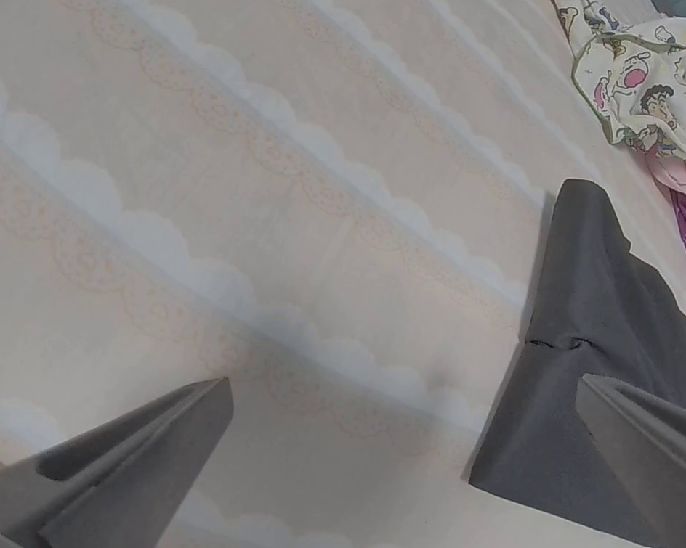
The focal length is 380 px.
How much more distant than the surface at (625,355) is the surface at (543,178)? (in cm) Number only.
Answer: 4.6
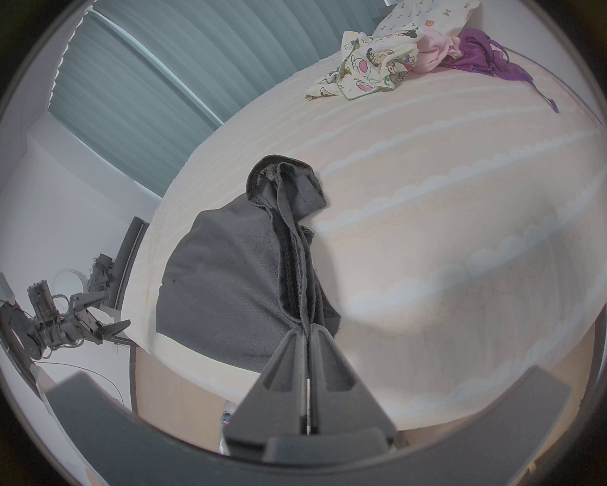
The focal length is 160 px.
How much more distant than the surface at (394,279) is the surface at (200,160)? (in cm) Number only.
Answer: 59.2
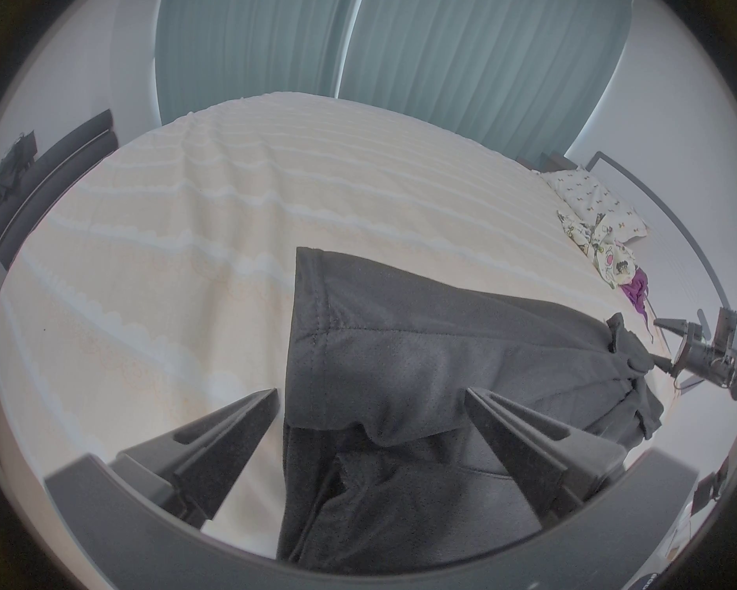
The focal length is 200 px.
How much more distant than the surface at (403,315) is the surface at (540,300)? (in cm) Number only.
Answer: 7.3
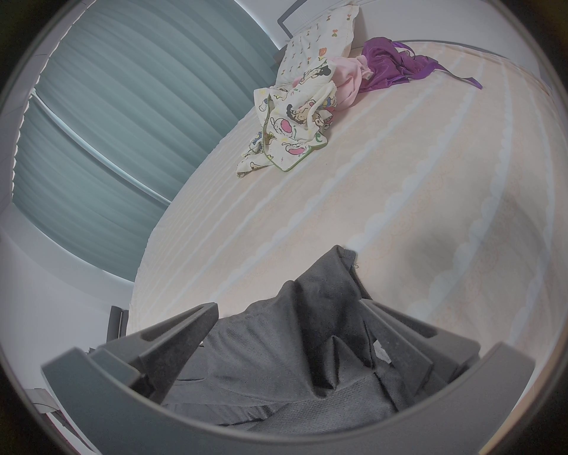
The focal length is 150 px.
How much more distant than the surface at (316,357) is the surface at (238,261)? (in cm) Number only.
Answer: 12.7
